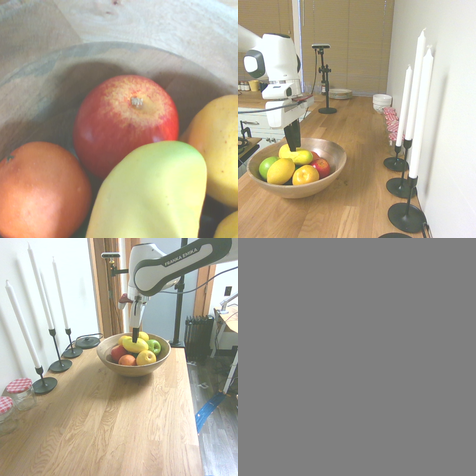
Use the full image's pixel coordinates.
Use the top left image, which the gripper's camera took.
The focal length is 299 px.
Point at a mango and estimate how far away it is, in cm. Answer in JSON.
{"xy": [152, 194], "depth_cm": 15.0}
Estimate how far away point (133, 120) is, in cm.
19.5
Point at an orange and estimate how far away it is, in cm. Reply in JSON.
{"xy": [38, 190], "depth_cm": 19.1}
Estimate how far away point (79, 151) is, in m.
0.215
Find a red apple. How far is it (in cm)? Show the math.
Location: (124, 121)
Endpoints: (74, 145), (168, 95)
Size in pixels = sqrt((168 - 74)^2 + (145 - 95)^2) = 106 px
Real size ≈ 7.6 cm
Distance = focal length * real size / size in pixels = 299 * 7.6 / 106 = 21.4 cm
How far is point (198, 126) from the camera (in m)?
0.200
